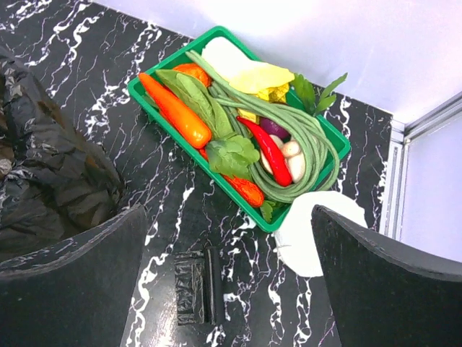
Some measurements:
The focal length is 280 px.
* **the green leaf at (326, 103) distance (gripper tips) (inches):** 17.3
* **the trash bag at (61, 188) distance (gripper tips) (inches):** 6.9
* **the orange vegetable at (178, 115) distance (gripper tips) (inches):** 14.8
